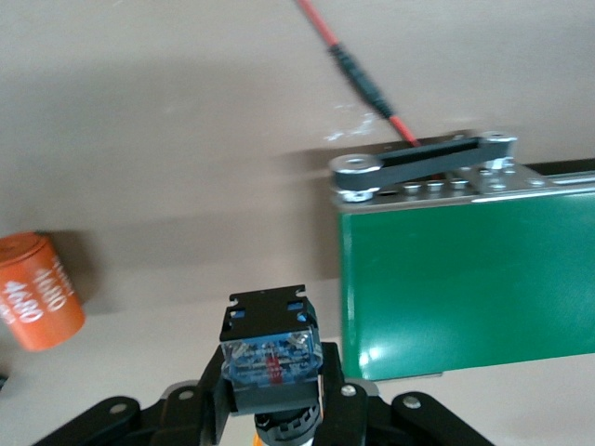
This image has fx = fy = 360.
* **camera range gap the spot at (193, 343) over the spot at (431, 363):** 6.4 cm
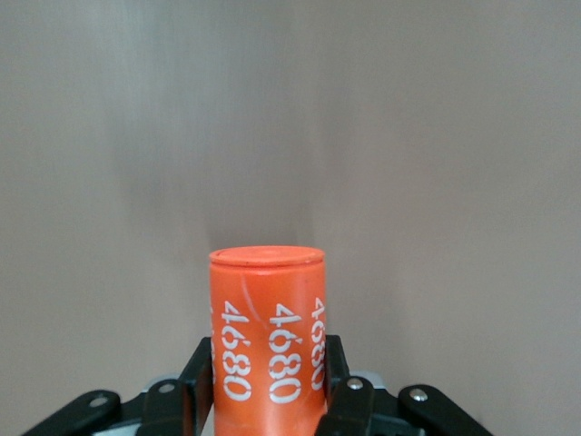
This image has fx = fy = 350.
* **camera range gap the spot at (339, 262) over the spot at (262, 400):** 10.2 cm
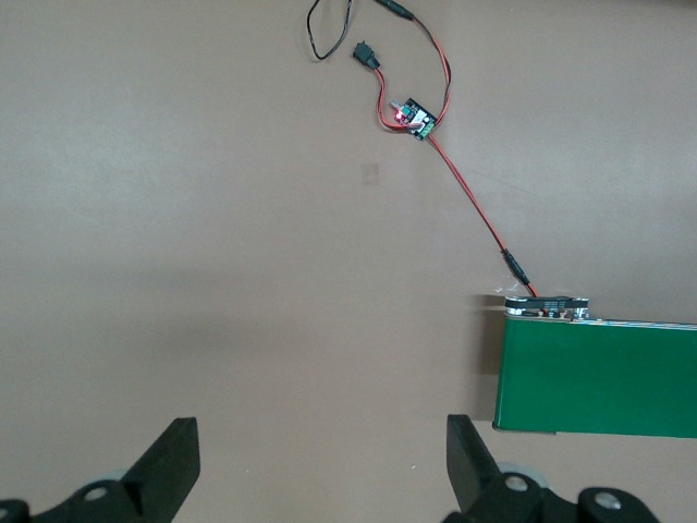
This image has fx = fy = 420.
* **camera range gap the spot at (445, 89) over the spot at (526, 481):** 46.5 cm
